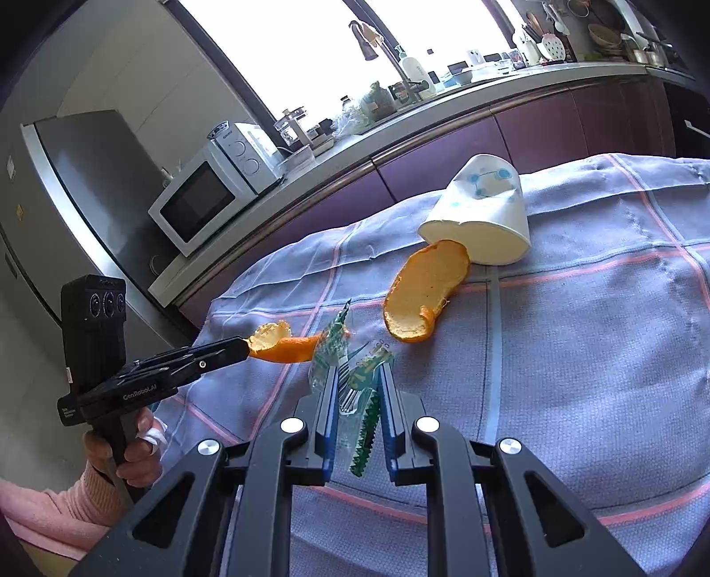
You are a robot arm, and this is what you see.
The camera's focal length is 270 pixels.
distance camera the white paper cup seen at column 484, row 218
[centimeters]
It's roughly 15.5 centimeters from the lens.
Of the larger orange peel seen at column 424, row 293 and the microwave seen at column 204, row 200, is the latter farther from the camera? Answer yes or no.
yes
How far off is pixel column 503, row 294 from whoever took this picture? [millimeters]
The depth is 160 millimeters.
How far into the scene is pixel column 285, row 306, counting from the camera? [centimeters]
31.1 centimeters, roughly.
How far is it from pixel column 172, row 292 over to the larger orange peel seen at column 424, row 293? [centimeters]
Around 79.5 centimeters, point to point.
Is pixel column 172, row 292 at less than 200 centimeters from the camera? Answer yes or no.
yes
